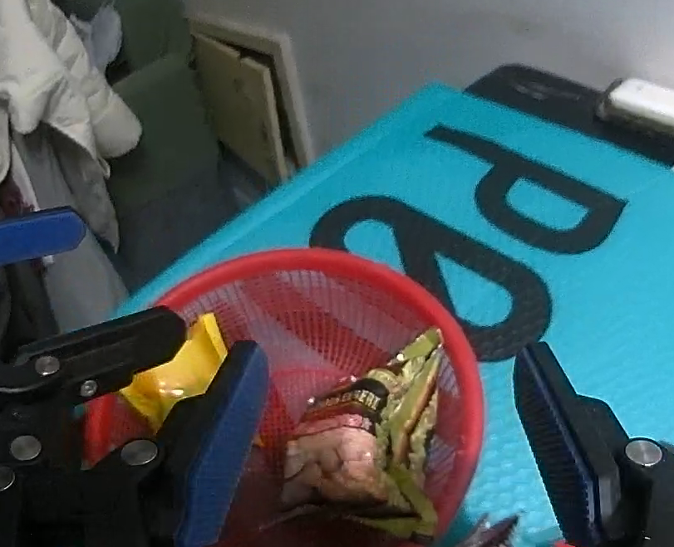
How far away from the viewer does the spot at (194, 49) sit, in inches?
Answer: 40.5
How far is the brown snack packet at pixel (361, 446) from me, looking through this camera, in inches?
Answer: 7.5
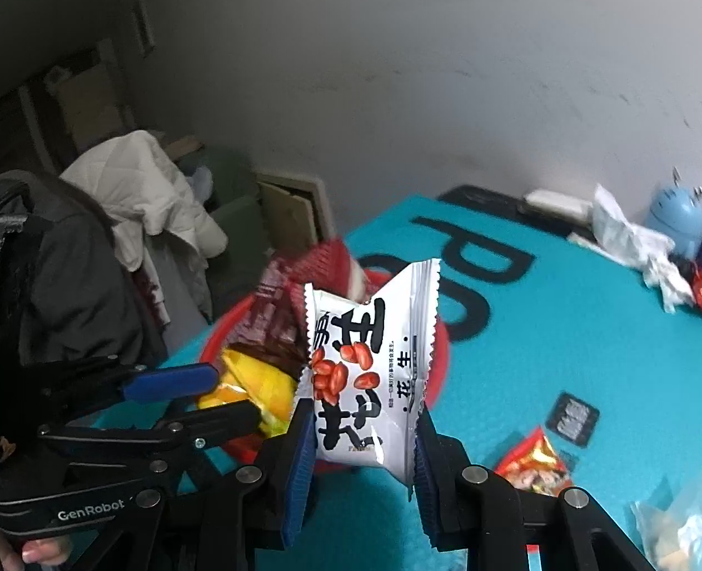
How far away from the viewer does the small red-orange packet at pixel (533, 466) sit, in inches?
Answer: 6.5
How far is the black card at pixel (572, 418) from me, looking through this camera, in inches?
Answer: 7.9
